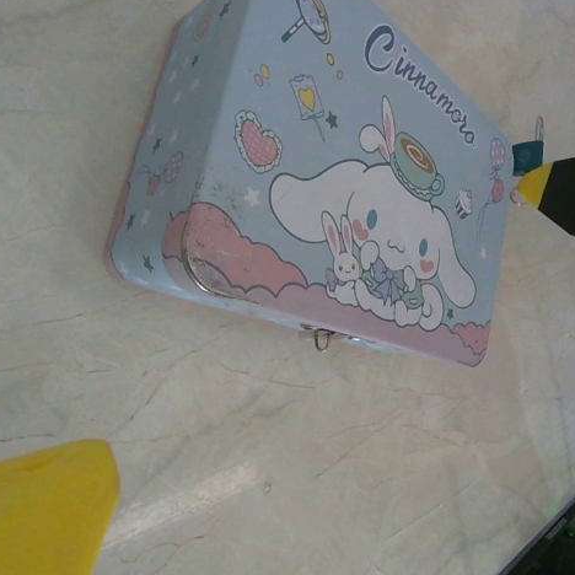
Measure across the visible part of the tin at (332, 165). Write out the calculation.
Physical size ≈ 18.2 cm
Edges: (151, 105), (505, 222)
Apparent size = √((505 − 151)² + (222 − 105)²) = 373 px
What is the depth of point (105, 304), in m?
0.190
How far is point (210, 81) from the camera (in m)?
0.155
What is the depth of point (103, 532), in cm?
9.0
